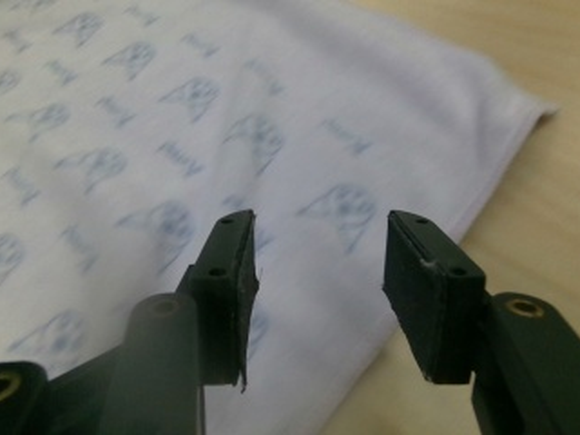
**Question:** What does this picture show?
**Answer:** A white cloth with a blue printed pattern lies on a light wooden surface, with a black gripper's two jaws in front of it.

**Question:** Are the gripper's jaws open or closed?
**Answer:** Open

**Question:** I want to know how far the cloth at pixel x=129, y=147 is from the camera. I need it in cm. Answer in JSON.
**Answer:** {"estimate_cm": 20.4}

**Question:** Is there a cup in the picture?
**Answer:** No, there isn't.

